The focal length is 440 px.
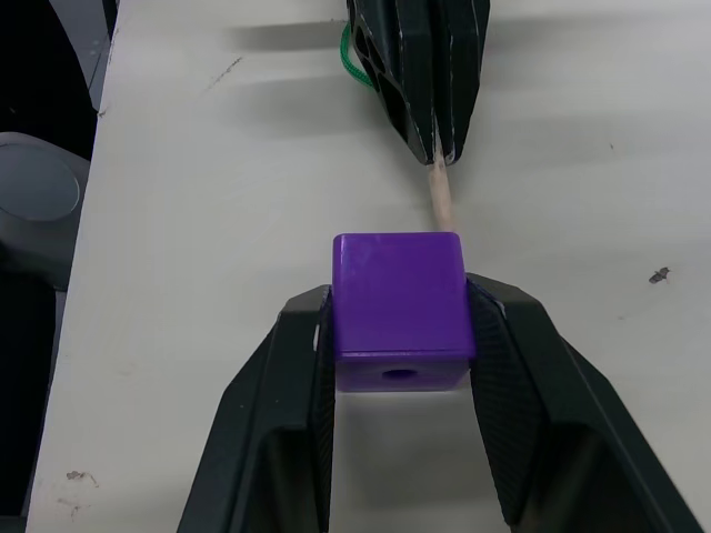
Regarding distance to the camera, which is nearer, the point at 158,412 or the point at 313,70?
the point at 158,412

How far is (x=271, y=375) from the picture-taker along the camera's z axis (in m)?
0.07

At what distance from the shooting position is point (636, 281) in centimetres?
11.4

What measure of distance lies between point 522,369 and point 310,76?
12.1 centimetres

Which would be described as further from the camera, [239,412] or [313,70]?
[313,70]

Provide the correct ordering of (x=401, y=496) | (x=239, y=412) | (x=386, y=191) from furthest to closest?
(x=386, y=191) > (x=401, y=496) > (x=239, y=412)

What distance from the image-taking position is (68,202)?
26.0 centimetres

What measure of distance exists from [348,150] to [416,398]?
0.241ft

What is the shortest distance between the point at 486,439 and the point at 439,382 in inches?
0.62

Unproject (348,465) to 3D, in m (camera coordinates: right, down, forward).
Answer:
(-0.002, 0.043, 0.093)

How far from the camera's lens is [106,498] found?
0.09m

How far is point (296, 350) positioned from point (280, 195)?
65 millimetres

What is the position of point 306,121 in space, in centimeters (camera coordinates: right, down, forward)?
(-1.6, -4.5, 13.7)

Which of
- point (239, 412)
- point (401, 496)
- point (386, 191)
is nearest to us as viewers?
point (239, 412)

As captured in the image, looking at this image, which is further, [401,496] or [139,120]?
[139,120]

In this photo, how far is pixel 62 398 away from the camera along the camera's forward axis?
0.10 m

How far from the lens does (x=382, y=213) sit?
4.74 inches

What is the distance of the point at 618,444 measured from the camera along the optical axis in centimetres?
5.7

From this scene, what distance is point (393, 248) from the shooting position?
0.304 feet

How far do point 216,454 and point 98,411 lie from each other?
0.06m

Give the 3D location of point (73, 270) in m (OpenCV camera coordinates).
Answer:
(-0.076, 0.002, 0.116)

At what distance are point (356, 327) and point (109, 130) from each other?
0.11m

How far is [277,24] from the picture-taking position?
0.16 m
